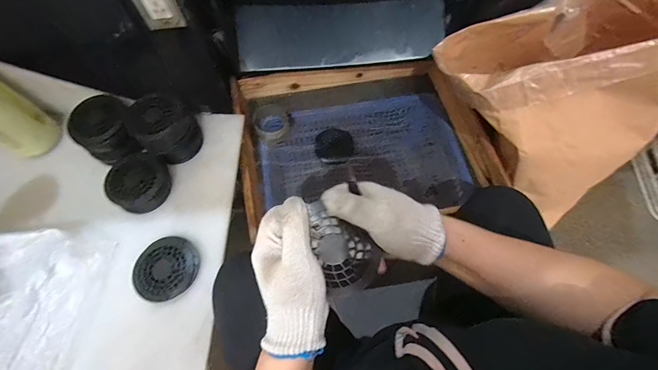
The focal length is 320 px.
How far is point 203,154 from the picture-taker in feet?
2.053

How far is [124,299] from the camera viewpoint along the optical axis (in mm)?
493

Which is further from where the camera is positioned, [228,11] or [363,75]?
[363,75]

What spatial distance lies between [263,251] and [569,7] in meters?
0.704

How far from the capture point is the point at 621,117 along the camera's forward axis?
567 millimetres

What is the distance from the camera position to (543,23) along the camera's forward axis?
63.9cm

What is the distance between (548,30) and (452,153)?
303mm

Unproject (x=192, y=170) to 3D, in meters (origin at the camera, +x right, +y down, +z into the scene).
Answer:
(-0.266, -0.028, 0.615)

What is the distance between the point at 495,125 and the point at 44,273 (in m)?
0.808

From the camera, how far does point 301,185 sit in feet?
2.630

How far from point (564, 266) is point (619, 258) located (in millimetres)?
825

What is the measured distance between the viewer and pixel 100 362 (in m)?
0.453

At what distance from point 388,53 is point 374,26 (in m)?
0.071

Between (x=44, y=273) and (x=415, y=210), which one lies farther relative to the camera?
(x=44, y=273)

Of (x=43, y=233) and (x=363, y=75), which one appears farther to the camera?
(x=363, y=75)

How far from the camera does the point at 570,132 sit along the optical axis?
59.7cm

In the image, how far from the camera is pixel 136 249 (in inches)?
21.20

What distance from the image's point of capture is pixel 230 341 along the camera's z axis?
488 millimetres

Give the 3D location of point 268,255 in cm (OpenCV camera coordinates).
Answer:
(-5.9, 6.9, 30.8)

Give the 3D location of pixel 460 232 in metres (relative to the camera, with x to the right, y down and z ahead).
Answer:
(0.140, 0.051, 0.345)

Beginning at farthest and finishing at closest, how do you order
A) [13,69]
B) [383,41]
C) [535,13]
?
[383,41] > [535,13] > [13,69]

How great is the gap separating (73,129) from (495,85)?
738 mm

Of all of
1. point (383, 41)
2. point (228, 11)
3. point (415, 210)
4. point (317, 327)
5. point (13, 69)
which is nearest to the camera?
point (317, 327)
